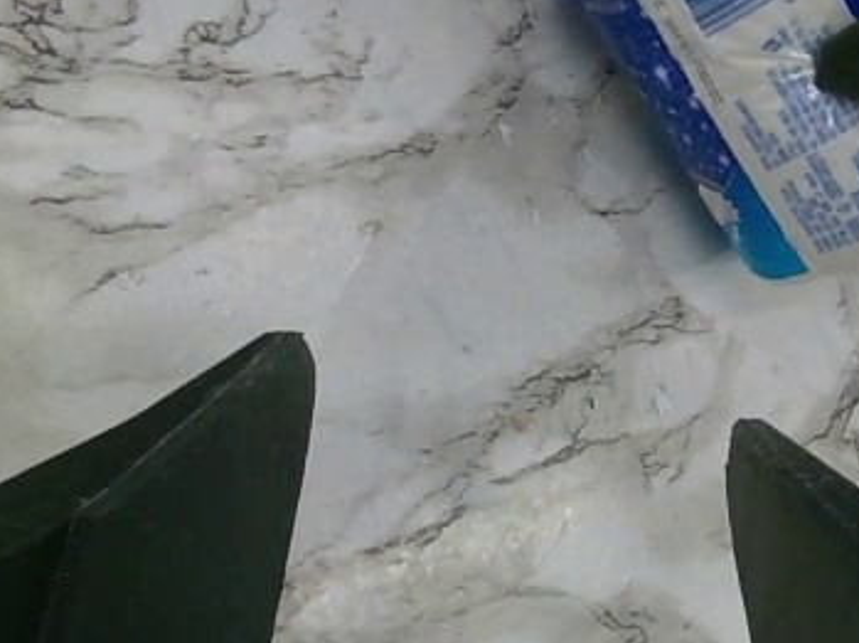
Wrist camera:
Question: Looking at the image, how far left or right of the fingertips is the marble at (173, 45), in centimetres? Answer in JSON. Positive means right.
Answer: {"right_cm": -9}

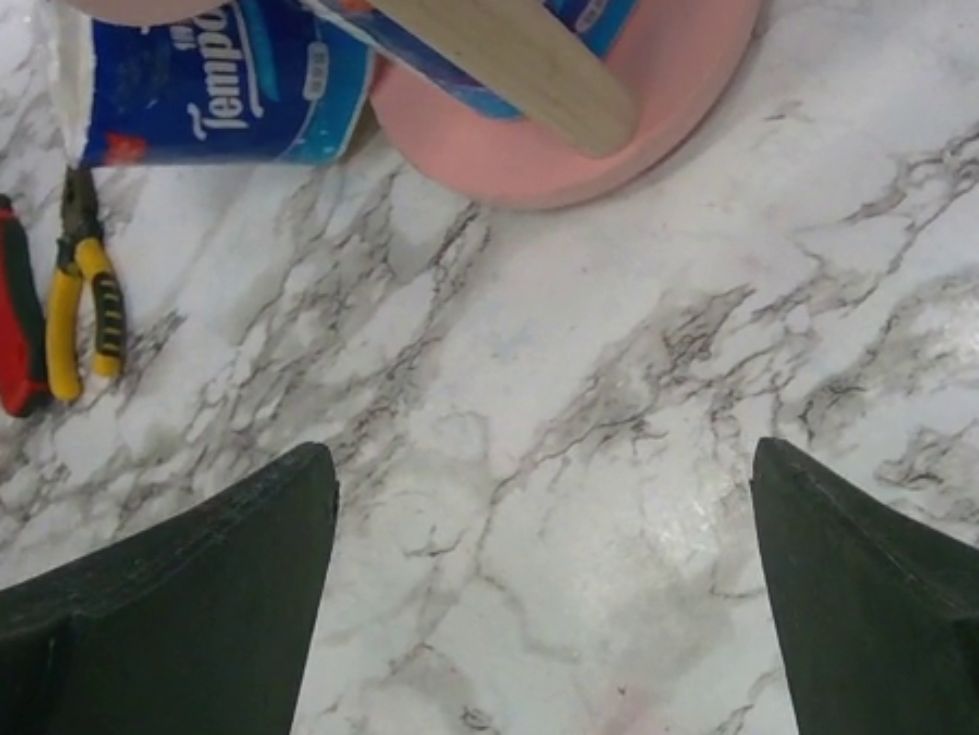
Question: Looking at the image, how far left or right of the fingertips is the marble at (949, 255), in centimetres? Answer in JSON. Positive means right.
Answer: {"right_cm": 13}

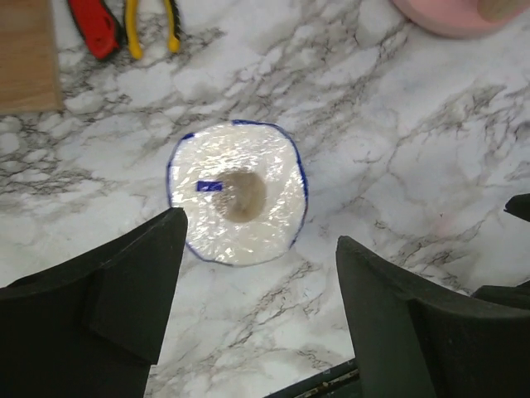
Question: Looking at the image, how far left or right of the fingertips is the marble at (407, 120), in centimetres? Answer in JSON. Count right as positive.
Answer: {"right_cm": 16}

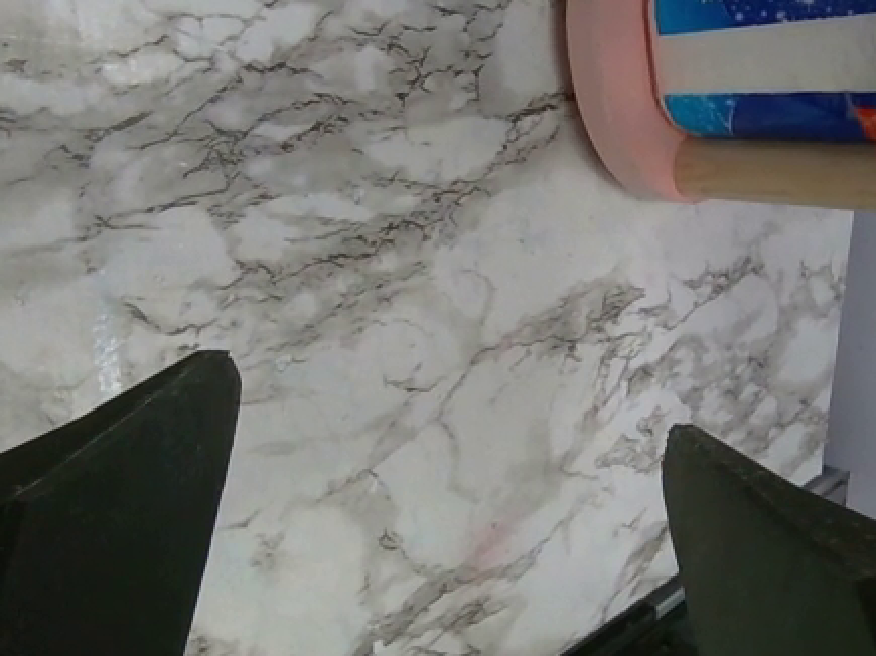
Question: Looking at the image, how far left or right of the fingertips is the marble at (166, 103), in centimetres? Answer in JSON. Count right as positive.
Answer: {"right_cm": -9}

